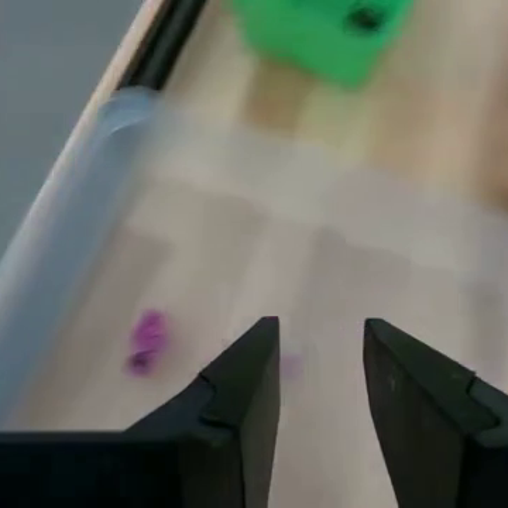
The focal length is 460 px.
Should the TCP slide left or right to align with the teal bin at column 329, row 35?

right

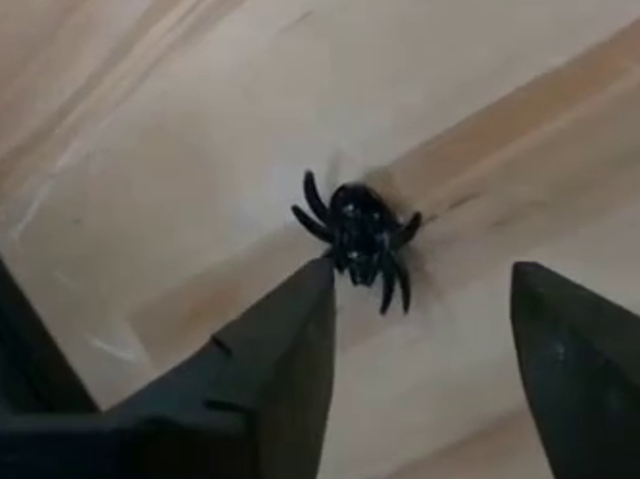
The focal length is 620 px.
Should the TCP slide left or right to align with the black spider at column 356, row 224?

left

